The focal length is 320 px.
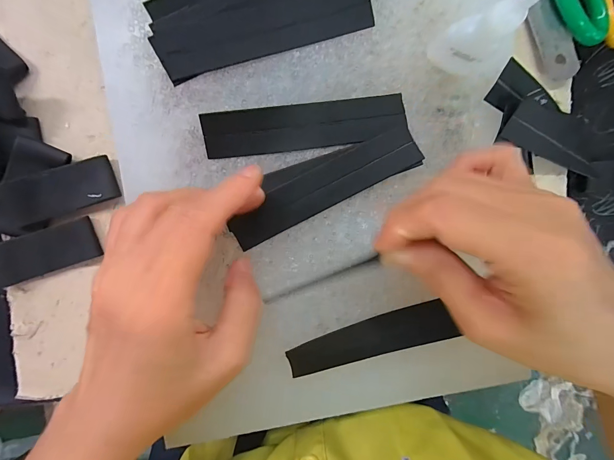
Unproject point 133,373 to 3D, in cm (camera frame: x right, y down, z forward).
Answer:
(-7.4, 6.1, 13.6)

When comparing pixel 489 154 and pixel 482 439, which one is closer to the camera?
pixel 489 154

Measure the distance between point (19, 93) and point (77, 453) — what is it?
202 mm

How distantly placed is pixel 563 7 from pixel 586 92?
0.07 metres

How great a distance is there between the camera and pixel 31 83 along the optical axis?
0.20m

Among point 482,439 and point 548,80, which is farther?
point 482,439

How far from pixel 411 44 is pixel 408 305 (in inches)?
6.61

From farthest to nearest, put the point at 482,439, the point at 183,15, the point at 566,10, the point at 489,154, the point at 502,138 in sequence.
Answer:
the point at 482,439, the point at 566,10, the point at 502,138, the point at 183,15, the point at 489,154

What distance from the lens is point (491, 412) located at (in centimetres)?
116.1

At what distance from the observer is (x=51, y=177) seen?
0.19 meters

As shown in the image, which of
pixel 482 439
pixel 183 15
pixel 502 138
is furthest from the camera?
pixel 482 439

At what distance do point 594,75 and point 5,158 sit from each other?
42.8 centimetres

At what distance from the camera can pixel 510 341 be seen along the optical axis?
5.25 inches

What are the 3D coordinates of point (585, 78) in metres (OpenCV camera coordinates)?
(0.227, -0.123, 0.261)

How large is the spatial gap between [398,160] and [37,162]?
0.21m

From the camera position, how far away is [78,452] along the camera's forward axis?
0.14 meters

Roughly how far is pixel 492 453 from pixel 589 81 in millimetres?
307

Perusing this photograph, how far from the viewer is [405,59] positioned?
0.662ft

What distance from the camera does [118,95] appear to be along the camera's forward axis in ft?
0.61

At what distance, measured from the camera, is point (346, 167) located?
0.20 meters

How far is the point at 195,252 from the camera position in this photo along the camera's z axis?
0.426 ft

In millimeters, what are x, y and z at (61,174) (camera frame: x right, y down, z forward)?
(-146, -33, 190)

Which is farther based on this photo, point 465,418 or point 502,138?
point 465,418
